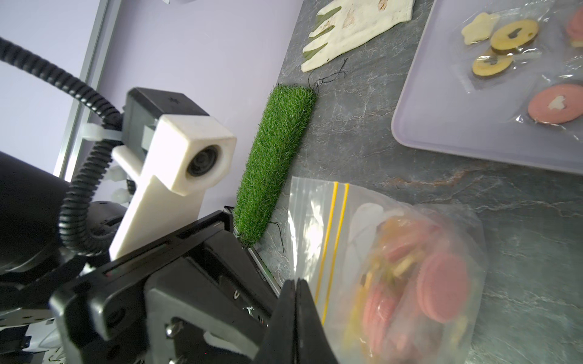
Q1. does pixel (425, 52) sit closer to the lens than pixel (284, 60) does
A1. Yes.

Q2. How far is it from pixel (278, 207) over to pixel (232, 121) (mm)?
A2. 312 mm.

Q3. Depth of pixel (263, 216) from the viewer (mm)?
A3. 448 mm.

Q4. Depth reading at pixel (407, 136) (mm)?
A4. 261 mm.

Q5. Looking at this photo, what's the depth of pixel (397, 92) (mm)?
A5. 291 mm.

